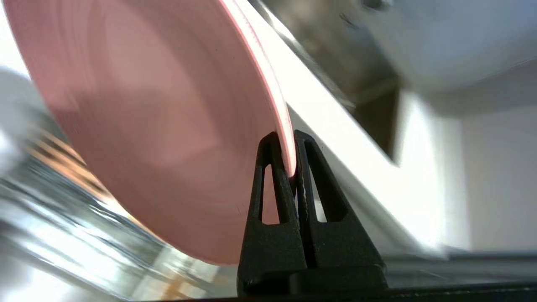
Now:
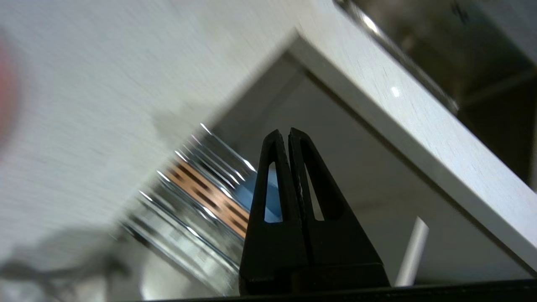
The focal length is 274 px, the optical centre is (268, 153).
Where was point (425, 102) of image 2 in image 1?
[318, 95]
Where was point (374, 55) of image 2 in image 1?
[275, 47]
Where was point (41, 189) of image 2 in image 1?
out of view
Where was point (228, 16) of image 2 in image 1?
out of view
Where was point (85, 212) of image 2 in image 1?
out of view
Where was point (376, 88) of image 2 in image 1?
[276, 78]
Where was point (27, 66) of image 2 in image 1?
out of view
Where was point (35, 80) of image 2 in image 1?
out of view
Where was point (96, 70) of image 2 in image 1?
out of view
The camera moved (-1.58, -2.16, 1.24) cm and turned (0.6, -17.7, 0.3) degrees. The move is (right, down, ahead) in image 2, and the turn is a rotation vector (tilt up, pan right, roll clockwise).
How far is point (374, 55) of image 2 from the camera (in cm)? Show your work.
Same point in image 1: (275, 47)
Lens distortion: small
With the camera's turn undone = (275, 47) rotated by (-0.6, 17.7, -0.3) degrees = (362, 44)
Disparity in x = 362 − 374 = -12 px
Pixels from centre = 362 − 268 = 94 px
Depth = (focal length × move right − pixels from centre × move ahead) ÷ disparity = (274 × (-1.58) − 94 × 1.24) ÷ (-12) = (-432.92 − 116.56) ÷ (-12) = -549.48 ÷ (-12) = 45.8 cm
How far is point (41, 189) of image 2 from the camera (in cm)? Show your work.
Same point in image 1: out of view, so can't triangulate
Estimated depth ≈ 22.4 cm
